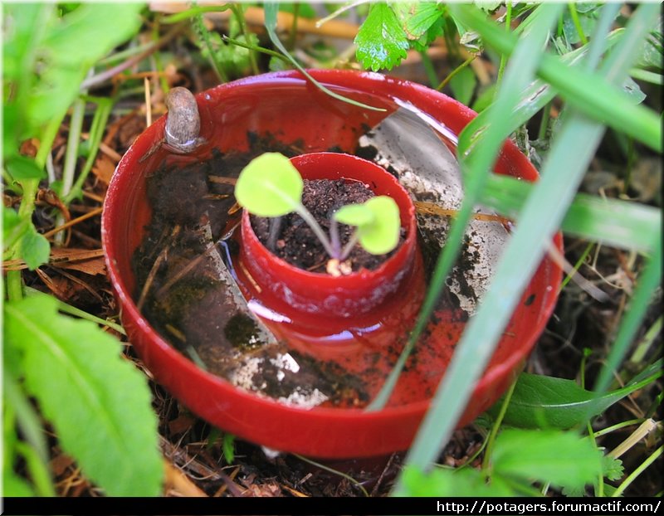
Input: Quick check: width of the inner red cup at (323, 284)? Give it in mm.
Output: 28
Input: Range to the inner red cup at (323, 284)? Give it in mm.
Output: 162
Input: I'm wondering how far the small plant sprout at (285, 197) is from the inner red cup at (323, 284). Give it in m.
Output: 0.016
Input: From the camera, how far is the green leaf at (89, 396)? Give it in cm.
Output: 15.1
